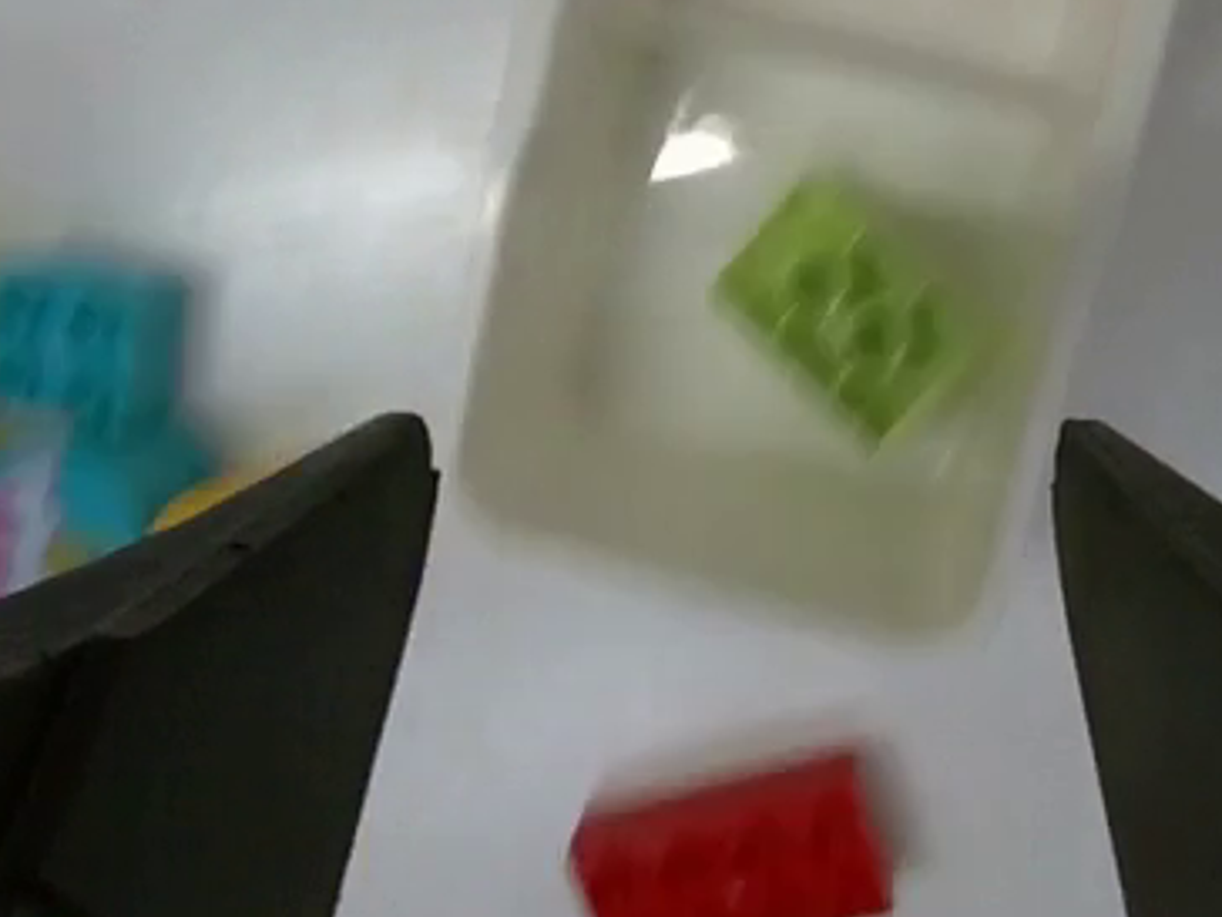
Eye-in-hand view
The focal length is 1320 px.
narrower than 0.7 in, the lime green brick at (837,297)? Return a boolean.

False

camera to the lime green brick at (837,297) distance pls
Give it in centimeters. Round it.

Looks like 25 cm.

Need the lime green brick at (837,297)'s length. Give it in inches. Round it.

2 in.

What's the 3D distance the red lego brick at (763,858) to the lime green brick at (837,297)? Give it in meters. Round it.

0.12 m

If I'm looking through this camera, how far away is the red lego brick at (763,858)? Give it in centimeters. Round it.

27 cm from the camera.

